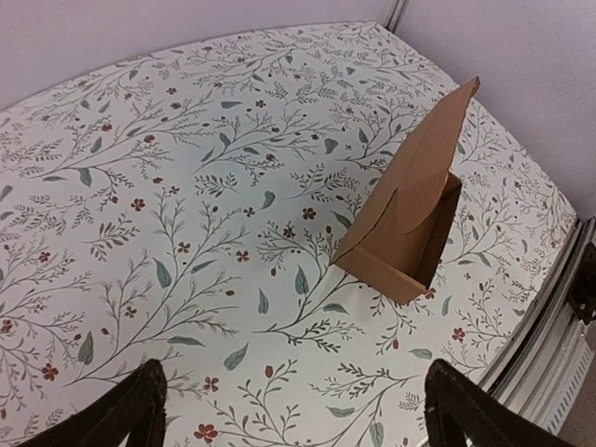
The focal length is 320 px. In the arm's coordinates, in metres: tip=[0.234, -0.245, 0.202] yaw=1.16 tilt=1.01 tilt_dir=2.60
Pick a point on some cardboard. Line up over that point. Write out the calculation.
Cardboard: pixel (392, 247)
Spot straight below the gripper: (253, 392)
Offset right in the image: about 0.155 m
Offset up in the image: about 0.160 m
Image right, in the arm's axes = (cos(yaw), sin(yaw)) = (cos(1.16), sin(1.16)) = (0.399, 0.917)
Image up, in the arm's axes = (-sin(yaw), cos(yaw)) = (-0.917, 0.399)
Move = offset right * image right + offset up * image up = 0.155 * (0.399, 0.917) + 0.160 * (-0.917, 0.399) = (-0.085, 0.206) m
Target = tip + move = (0.234, -0.245) + (-0.085, 0.206) = (0.149, -0.039) m
Length of the move = sqrt((-0.085)^2 + 0.206^2) = 0.223 m
Lined up before the move (within 0.02 m)? 0.223 >= 0.02, so no
